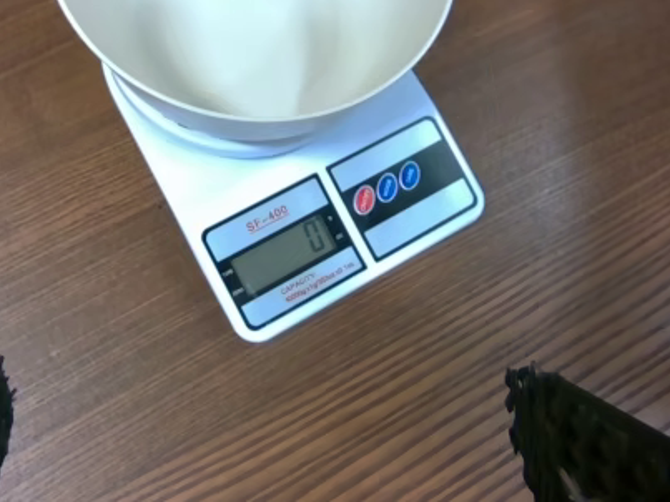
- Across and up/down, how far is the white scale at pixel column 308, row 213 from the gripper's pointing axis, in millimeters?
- right by 18 mm, down by 53 mm
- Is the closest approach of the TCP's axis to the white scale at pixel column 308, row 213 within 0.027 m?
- nope
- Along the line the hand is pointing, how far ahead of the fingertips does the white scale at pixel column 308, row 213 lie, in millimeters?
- about 174 mm
